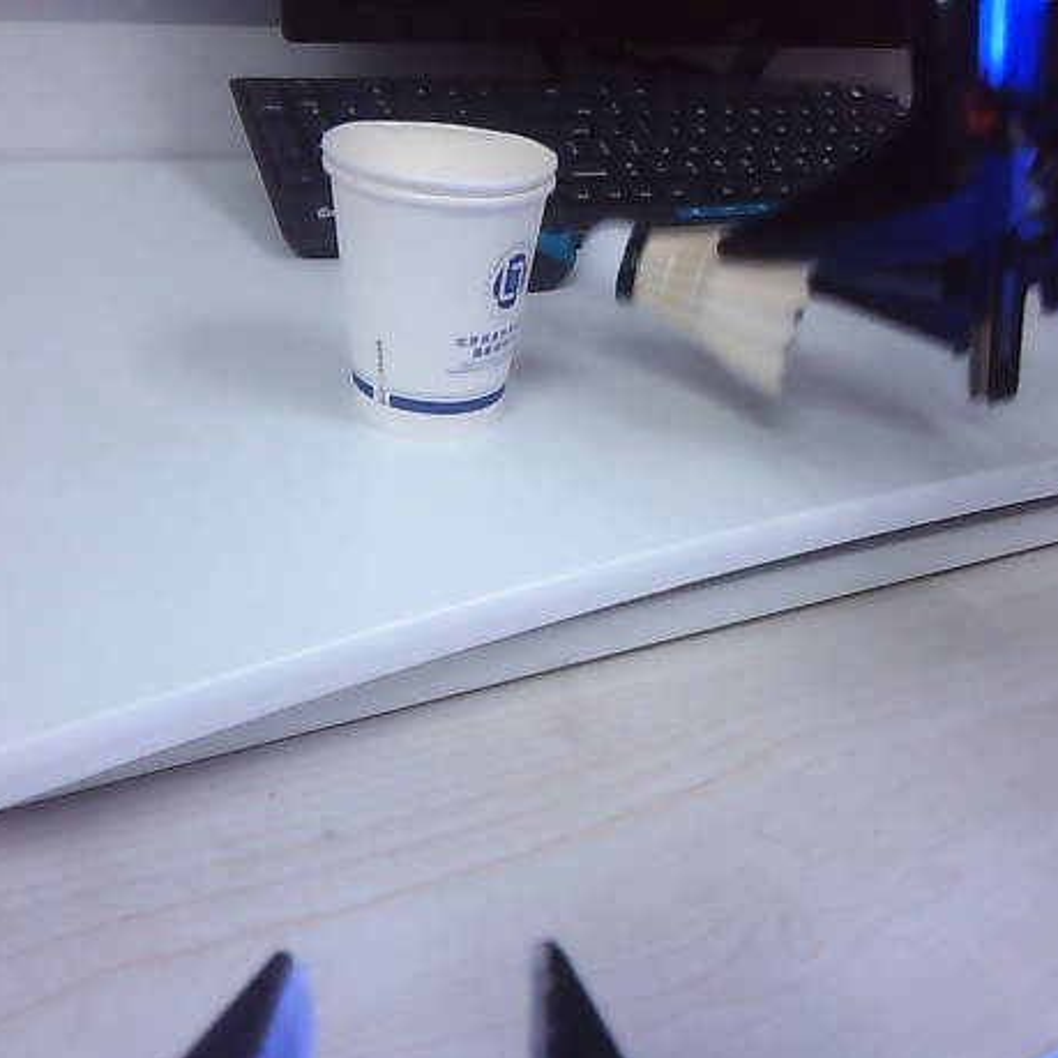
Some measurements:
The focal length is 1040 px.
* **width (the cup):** 59 mm
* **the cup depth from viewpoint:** 305 mm
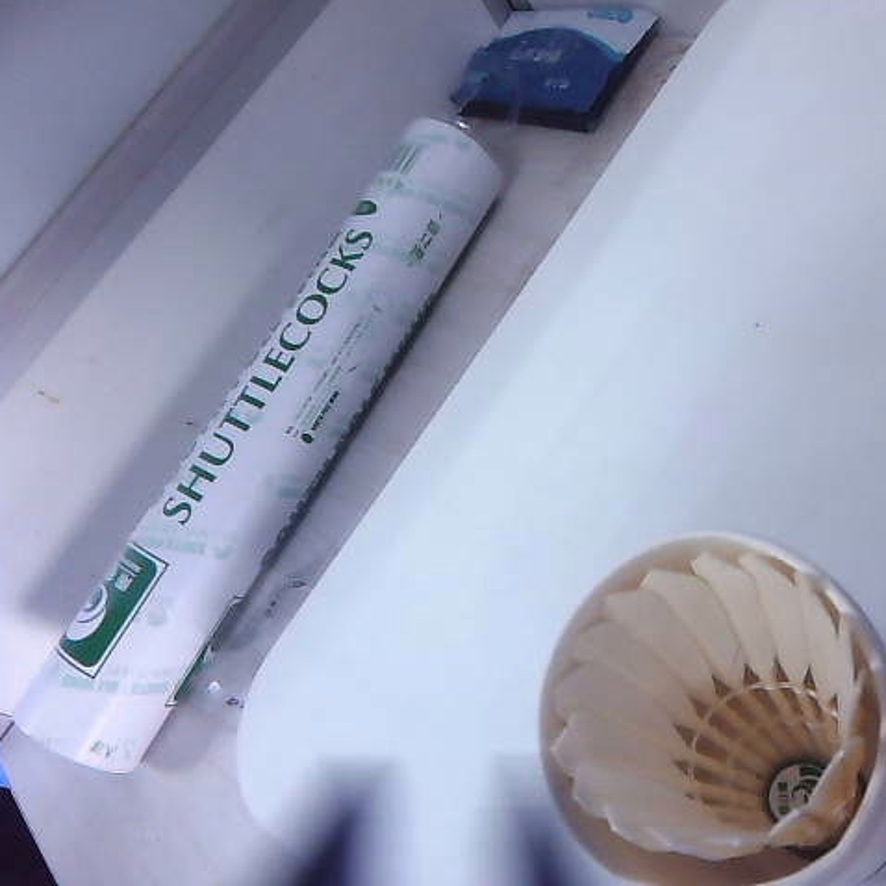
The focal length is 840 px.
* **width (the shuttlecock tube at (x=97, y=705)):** 63 mm
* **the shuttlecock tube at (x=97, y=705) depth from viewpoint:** 416 mm
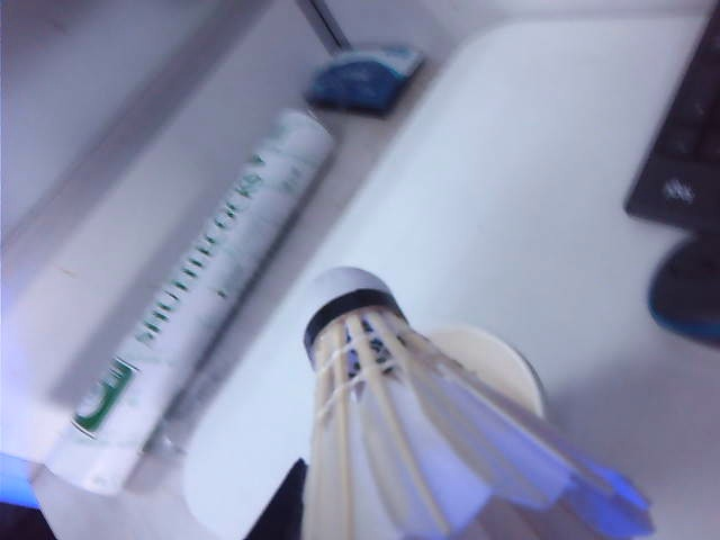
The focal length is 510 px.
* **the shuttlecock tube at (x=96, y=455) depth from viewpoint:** 424 mm
